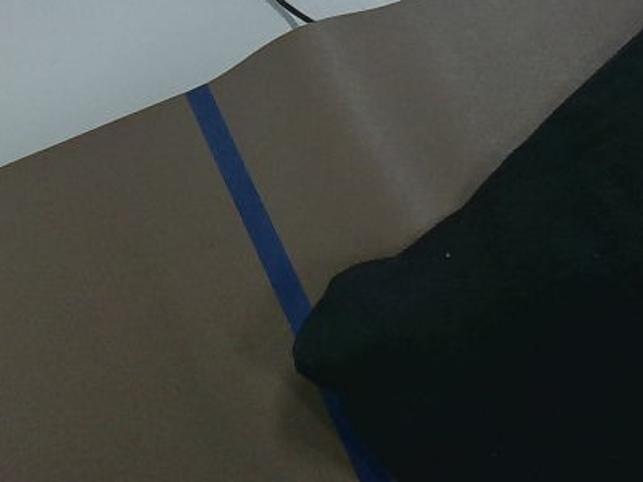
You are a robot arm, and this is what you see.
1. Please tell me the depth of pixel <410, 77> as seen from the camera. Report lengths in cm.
approx. 30.9 cm
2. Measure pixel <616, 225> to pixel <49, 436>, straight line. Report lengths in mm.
approx. 215 mm
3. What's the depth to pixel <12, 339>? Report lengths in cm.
approx. 28.7 cm
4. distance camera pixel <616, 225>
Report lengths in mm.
approx. 264 mm
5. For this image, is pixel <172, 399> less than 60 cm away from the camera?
yes
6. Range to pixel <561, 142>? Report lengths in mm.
approx. 281 mm
